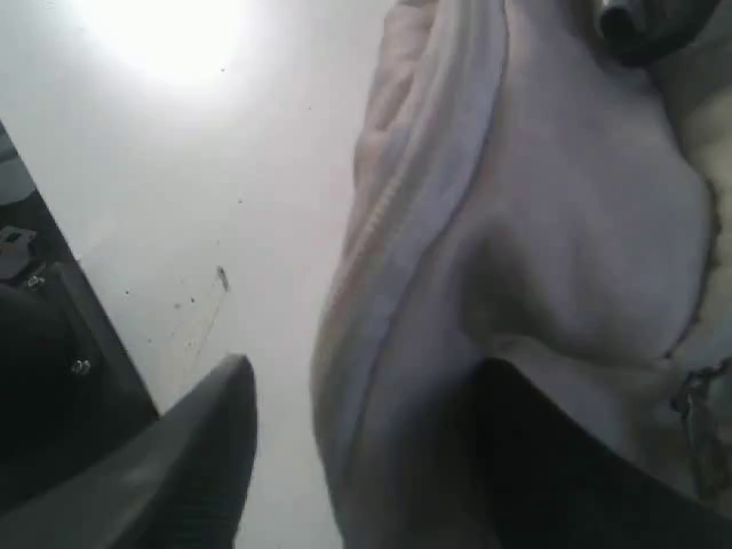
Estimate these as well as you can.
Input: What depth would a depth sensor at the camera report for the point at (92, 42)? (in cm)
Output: 46.4
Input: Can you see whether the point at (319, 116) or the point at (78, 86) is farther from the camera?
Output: point at (78, 86)
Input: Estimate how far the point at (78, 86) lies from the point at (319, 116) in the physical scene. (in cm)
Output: 22.5
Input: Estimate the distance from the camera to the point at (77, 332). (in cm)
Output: 31.6
